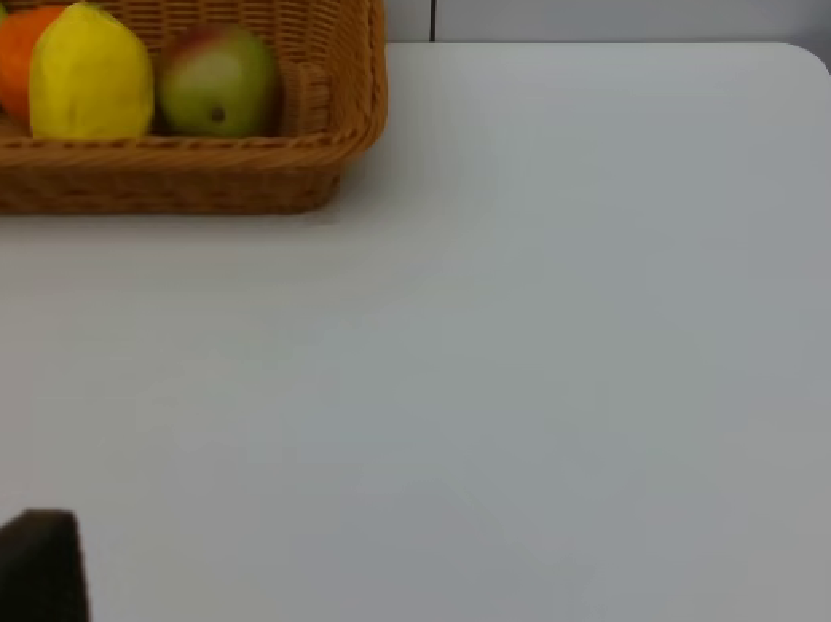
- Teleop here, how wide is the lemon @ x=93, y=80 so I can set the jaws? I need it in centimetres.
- Something like 6.3cm.
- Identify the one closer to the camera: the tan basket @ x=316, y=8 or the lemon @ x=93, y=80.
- The lemon is the nearer one.
